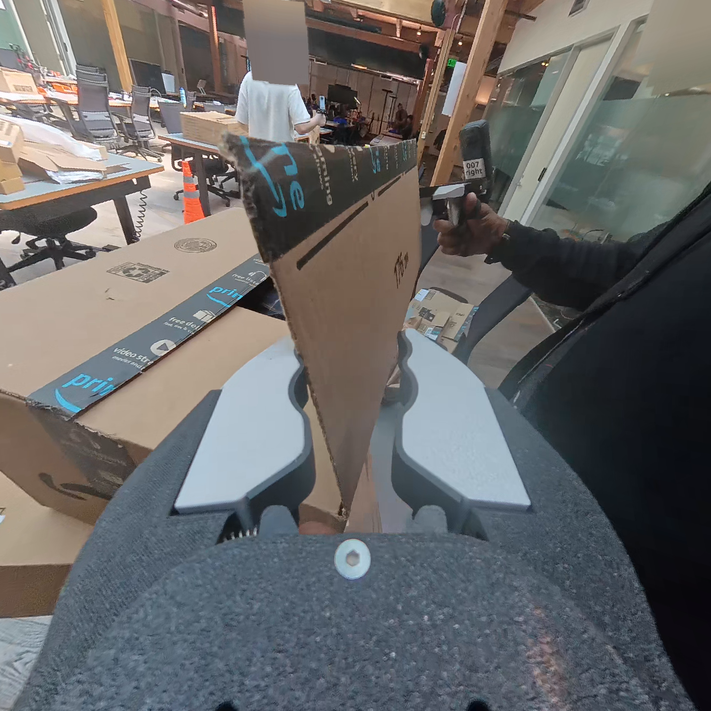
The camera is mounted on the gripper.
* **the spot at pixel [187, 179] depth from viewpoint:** 277 cm.
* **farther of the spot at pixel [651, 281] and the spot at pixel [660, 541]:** The spot at pixel [651, 281].
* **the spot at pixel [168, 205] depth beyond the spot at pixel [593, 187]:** 79 cm.
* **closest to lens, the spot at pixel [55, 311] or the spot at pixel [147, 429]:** The spot at pixel [147, 429].
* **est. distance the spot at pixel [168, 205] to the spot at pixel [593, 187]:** 476 cm.
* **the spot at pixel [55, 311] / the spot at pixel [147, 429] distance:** 17 cm.
